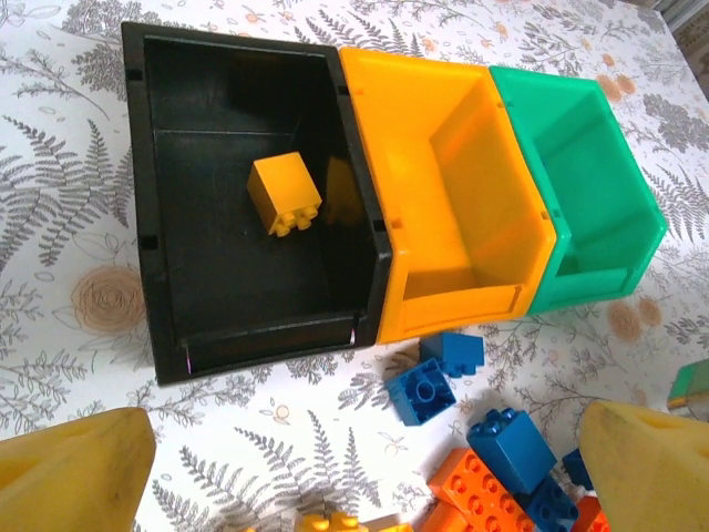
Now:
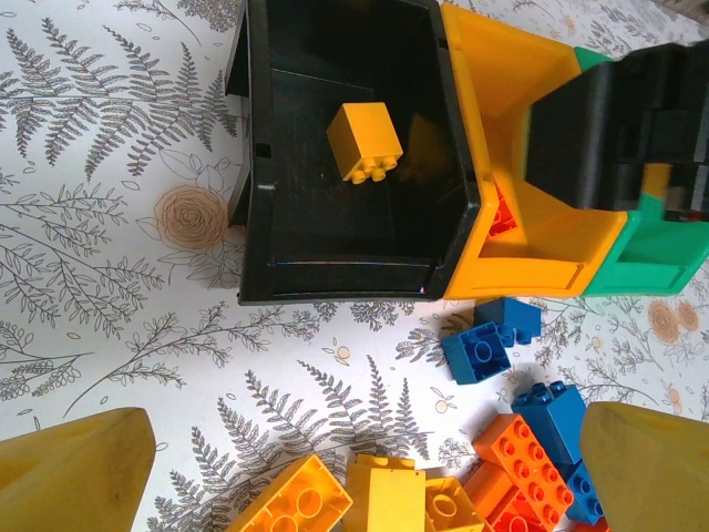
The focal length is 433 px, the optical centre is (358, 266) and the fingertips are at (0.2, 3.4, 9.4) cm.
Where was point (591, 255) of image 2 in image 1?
[526, 276]
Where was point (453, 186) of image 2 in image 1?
[367, 235]
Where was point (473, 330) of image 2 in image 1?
[416, 369]
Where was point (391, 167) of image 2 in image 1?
[313, 216]
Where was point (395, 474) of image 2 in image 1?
out of view
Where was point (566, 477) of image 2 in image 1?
[525, 506]
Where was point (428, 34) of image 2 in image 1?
[328, 82]
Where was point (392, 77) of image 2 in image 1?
[307, 123]
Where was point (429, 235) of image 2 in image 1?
[353, 284]
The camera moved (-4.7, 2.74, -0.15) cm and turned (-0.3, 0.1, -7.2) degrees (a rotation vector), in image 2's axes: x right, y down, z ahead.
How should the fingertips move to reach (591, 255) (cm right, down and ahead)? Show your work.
Same point in image 1: (526, 276)
Lens distortion: small
With the camera's turn undone = (526, 276) rotated by (0.3, -0.1, 7.2) degrees = (523, 295)
Disparity in x = 523 - 591 = -68 px
Pixels from centre = 523 - 358 = 165 px
Depth = (focal length · move right - pixels from centre · move ahead) / disparity = (433 · (-4.7) - 165 · (-0.15)) / (-68) = (-2035.1 - (-24.75)) / (-68) = -2010.35 / (-68) = 29.6 cm
Right of the camera = (x - centre x) · depth / focal length = (591 - 358) · 29.6 / 433 = 15.9 cm
Down from the camera = (y - centre y) · depth / focal length = (255 - 266) · 29.6 / 433 = -0.8 cm
From the fingertips = (right, down, depth) - fingertips = (15.9, -0.8, 29.6) - (0.2, 3.4, 9.4) = (15.7, -4.2, 20.2) cm
Between the fingers? no
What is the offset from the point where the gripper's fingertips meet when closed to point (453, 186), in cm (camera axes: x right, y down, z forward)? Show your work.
Same point in image 1: (367, 235)
Lens distortion: small
With the camera's turn undone = (367, 235) rotated by (0.3, -0.1, 7.2) degrees = (370, 234)
Disparity in x = 370 - 453 = -83 px
Pixels from centre = 370 - 358 = 12 px
Depth = (focal length · move right - pixels from centre · move ahead) / disparity = (433 · (-4.7) - 12 · (-0.15)) / (-83) = (-2035.1 - (-1.8)) / (-83) = -2033.3 / (-83) = 24.5 cm
Right of the camera = (x - centre x) · depth / focal length = (453 - 358) · 24.5 / 433 = 5.4 cm
Down from the camera = (y - centre y) · depth / focal length = (186 - 266) · 24.5 / 433 = -4.5 cm
From the fingertips = (right, down, depth) - fingertips = (5.4, -4.5, 24.5) - (0.2, 3.4, 9.4) = (5.2, -7.9, 15.1) cm
Between the fingers? no
